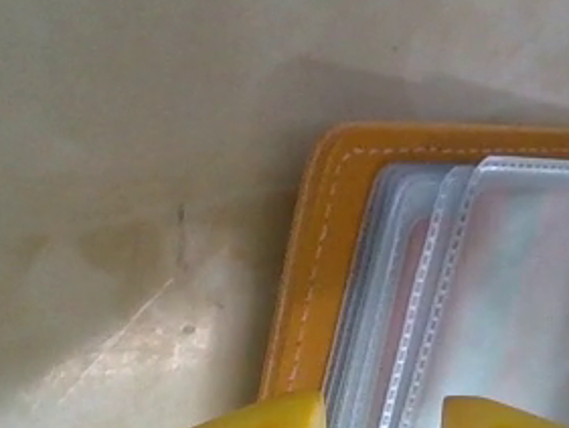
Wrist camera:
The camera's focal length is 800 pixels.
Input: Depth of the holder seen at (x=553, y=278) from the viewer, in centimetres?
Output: Looks like 13.3 centimetres.
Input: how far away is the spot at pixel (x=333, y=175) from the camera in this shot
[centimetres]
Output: About 10.4 centimetres from the camera.
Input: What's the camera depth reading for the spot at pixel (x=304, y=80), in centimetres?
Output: About 10.6 centimetres.
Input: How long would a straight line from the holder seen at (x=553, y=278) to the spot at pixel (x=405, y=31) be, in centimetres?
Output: Approximately 5.2 centimetres.
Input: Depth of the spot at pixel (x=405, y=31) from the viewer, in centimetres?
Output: The camera is 11.1 centimetres from the spot at pixel (x=405, y=31).
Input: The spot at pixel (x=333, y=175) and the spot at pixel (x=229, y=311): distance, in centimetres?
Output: Somewhere around 2.5 centimetres.
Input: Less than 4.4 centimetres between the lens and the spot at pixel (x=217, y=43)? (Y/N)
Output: N
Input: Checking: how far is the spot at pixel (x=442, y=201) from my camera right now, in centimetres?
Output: Its depth is about 11.1 centimetres.
